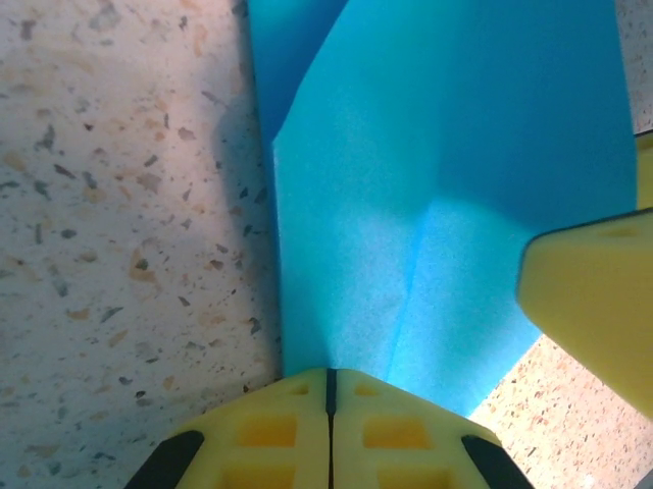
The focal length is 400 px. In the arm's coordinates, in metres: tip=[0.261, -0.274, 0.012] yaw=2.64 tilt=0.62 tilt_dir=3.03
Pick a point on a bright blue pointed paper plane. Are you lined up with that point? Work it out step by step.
Bright blue pointed paper plane: pixel (439, 132)
Going straight down, the gripper lands at: (331, 389)
Offset right in the picture ≈ 0.027 m
Offset up in the picture ≈ 0.058 m
Picture right, in the arm's axes = (cos(yaw), sin(yaw)) = (cos(2.64), sin(2.64)) = (-0.877, 0.481)
Picture up, in the arm's axes = (-sin(yaw), cos(yaw)) = (-0.481, -0.877)
Move = offset right × picture right + offset up × picture up = 0.027 × (-0.877, 0.481) + 0.058 × (-0.481, -0.877) = (-0.052, -0.038) m
Goal = tip + move = (0.261, -0.274) + (-0.052, -0.038) = (0.209, -0.312) m
Length of the move = √((-0.052)² + (-0.038)²) = 0.064 m
Lined up (within 0.02 m)? 0.064 ≥ 0.02, so no
